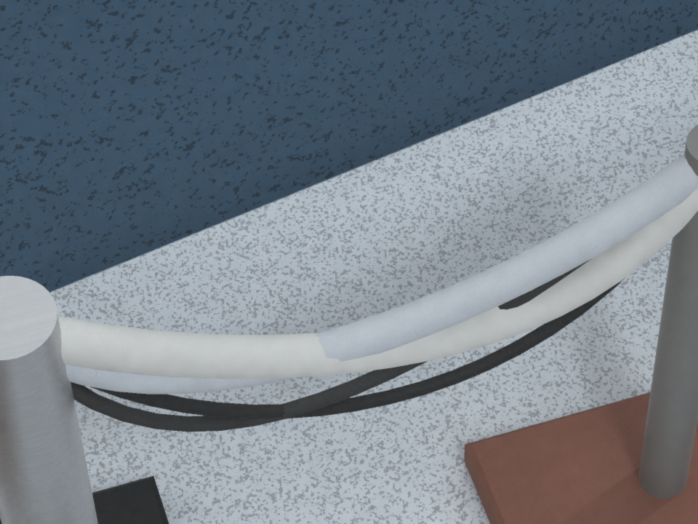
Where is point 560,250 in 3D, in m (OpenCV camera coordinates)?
(0.064, -0.003, 0.721)

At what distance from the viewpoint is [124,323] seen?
3.009 ft

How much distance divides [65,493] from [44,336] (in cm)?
7.4

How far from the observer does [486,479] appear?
0.85 meters

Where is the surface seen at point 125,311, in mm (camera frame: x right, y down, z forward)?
(-86, 19, 921)

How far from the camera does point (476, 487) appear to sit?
865 mm

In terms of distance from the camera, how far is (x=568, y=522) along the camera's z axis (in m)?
0.84

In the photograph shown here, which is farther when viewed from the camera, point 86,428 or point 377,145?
point 377,145

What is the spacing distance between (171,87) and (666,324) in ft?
1.36

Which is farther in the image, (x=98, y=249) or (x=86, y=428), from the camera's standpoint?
(x=98, y=249)

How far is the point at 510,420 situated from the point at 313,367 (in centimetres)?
18.3

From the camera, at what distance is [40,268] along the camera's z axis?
118.1 cm

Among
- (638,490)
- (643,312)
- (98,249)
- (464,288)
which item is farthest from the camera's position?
(98,249)

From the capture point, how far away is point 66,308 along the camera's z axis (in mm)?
922

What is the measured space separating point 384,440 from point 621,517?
9.5 cm

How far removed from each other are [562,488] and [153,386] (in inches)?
7.99

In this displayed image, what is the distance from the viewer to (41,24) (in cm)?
105.7

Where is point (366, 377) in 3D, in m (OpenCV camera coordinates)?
(0.006, 0.036, 0.745)

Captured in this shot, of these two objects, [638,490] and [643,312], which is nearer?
[638,490]

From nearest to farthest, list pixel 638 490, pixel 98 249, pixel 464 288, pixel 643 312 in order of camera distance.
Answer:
pixel 464 288 → pixel 638 490 → pixel 643 312 → pixel 98 249

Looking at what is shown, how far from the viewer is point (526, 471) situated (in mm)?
855

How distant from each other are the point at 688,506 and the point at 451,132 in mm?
204

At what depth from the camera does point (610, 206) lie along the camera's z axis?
0.72 metres
